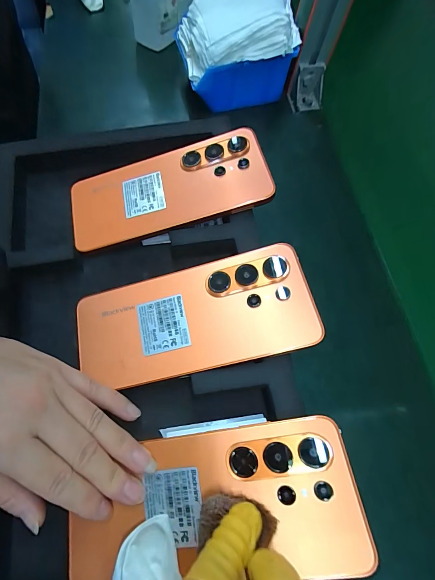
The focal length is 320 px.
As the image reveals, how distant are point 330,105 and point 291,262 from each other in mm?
1062

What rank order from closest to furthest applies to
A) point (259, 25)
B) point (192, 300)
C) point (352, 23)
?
point (192, 300) → point (259, 25) → point (352, 23)

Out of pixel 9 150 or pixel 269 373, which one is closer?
pixel 269 373

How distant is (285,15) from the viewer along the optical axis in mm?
383

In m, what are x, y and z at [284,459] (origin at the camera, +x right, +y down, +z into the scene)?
(0.037, 0.099, 0.184)

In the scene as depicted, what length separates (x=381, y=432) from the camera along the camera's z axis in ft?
0.976

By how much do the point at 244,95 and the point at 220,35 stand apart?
0.071 meters

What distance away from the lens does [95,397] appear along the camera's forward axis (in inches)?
7.63

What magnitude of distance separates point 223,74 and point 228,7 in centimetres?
7.5

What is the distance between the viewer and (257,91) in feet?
1.412

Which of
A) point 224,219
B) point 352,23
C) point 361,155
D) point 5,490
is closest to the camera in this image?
point 5,490

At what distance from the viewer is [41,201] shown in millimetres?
282

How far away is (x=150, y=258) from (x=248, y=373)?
0.128m

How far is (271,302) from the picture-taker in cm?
22.5

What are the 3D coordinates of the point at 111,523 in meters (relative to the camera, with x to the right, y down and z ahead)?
(-0.066, 0.146, 0.183)

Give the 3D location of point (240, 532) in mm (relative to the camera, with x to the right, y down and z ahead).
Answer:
(10, 117, 149)

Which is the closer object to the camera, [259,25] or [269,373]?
[269,373]

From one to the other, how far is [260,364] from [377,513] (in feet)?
0.586

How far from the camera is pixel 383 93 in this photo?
1016 millimetres

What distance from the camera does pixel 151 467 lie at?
0.184 m

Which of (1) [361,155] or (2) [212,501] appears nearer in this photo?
(2) [212,501]

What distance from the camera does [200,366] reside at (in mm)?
212

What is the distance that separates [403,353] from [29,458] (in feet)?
1.167
